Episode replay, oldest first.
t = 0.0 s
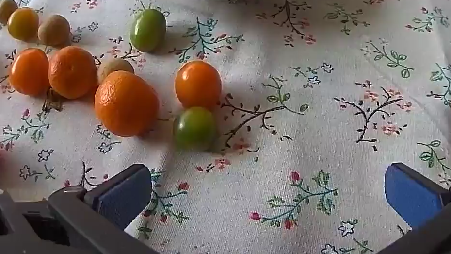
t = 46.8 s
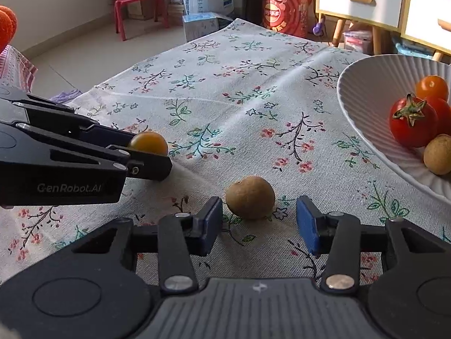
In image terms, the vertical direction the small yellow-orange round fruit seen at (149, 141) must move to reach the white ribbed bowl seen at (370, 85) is up.
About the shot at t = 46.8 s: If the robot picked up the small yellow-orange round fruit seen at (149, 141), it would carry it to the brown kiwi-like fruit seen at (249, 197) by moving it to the right in the frame.
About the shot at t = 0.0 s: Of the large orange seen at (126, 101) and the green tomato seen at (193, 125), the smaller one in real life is the green tomato.
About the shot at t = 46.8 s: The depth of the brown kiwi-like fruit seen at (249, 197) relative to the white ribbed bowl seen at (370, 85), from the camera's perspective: closer.
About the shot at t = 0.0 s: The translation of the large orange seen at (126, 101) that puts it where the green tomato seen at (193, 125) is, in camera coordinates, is 3.7 centimeters to the right, 1.4 centimeters down and 1.2 centimeters forward.
